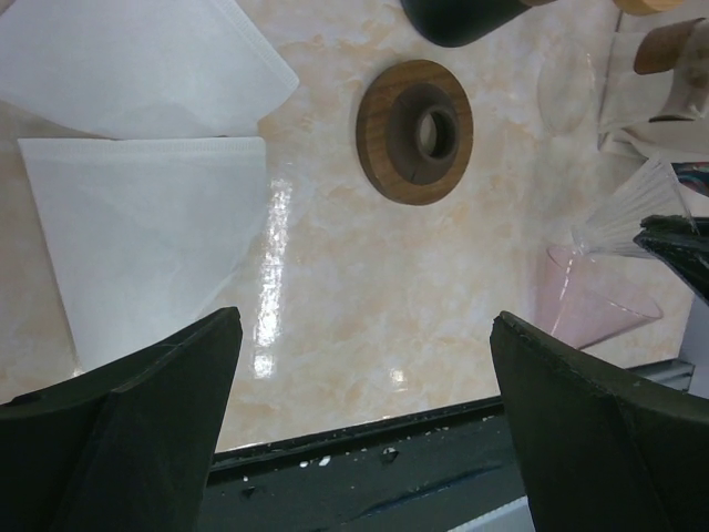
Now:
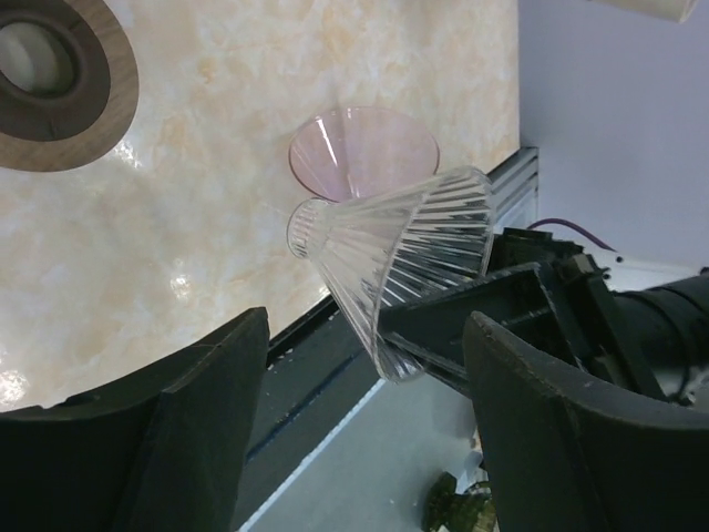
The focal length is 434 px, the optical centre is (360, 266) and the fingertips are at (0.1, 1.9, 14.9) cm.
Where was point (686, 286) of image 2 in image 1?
out of view
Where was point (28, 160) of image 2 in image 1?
[392, 187]
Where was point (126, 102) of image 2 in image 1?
[453, 179]
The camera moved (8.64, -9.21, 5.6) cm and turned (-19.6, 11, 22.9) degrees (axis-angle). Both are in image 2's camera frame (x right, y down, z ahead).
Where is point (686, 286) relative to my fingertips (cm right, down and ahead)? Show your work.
Match in image 1: out of view, so can't triangulate
Depth ≈ 22.6 cm
Right of the camera ≈ 17.2 cm
Down from the camera ≈ 1.0 cm
Offset = (right, down, depth) - fingertips = (17.2, 1.0, 22.6) - (0.1, 1.9, 14.9) = (17.1, -0.9, 7.7) cm
Between the fingers? no
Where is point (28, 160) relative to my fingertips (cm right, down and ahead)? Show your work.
Match in image 1: (392, 187)
Lens distortion: small
Without the rotation = (392, 187) rotated by (19.6, -11, -22.9) degrees = (237, 28)
Parallax in x = 237 - 28 = 209 px
Pixels from centre = 237 - 360 = -123 px
Depth = (focal length · move right - pixels from centre · move ahead) / parallax = (434 · 8.64 - (-123) · 5.6) / 209 = (3749.76 - (-688.8)) / 209 = 4438.56 / 209 = 21.2 cm
Right of the camera ≈ -16.5 cm
Down from the camera ≈ -5.3 cm
Offset = (right, down, depth) - fingertips = (-16.5, -5.3, 21.2) - (0.1, 1.9, 14.9) = (-16.6, -7.2, 6.3) cm
Between the fingers? no
